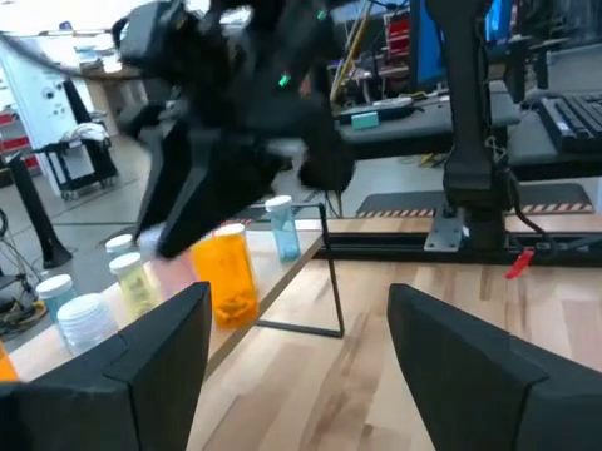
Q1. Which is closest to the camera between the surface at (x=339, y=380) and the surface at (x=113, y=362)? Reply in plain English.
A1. When the surface at (x=339, y=380) and the surface at (x=113, y=362) are compared by distance to the camera, the closer is the surface at (x=113, y=362).

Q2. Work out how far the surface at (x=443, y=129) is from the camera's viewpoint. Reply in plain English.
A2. The distance from the camera to the surface at (x=443, y=129) comes out to 33.7 inches.

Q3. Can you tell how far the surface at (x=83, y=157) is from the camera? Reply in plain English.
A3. In this image, the depth of the surface at (x=83, y=157) is roughly 200.5 inches.

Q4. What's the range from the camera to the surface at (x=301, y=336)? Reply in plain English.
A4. The range from the camera to the surface at (x=301, y=336) is 21.0 inches.

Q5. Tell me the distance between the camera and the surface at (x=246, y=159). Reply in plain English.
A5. The photo places the surface at (x=246, y=159) at a depth of 9.1 inches.

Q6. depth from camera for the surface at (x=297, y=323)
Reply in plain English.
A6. The distance from the camera to the surface at (x=297, y=323) is 22.1 inches.

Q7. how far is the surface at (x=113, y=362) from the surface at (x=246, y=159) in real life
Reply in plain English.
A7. The distance of the surface at (x=246, y=159) from the surface at (x=113, y=362) is about 7.1 inches.

